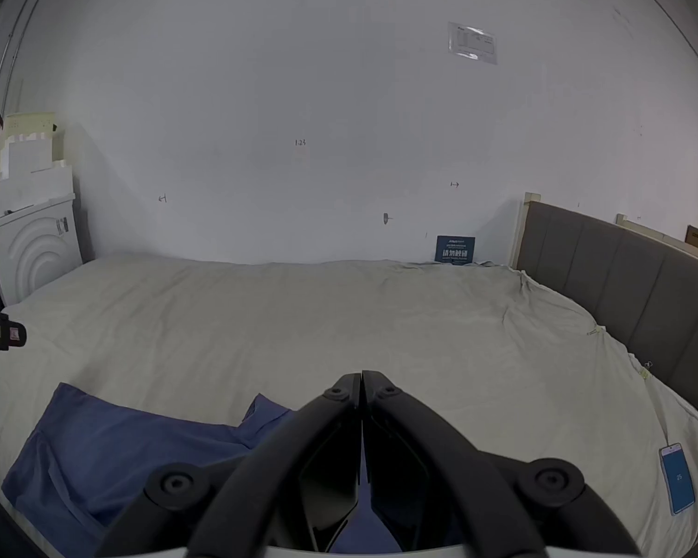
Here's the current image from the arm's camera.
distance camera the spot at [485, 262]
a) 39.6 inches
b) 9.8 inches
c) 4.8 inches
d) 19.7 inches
a
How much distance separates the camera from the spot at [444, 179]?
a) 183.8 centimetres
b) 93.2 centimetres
b
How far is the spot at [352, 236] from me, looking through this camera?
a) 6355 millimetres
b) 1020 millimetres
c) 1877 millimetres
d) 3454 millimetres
b
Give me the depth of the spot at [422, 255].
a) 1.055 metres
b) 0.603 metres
a
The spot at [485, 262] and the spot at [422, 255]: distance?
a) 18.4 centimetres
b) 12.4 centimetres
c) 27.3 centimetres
c
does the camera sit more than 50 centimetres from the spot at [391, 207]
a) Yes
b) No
a
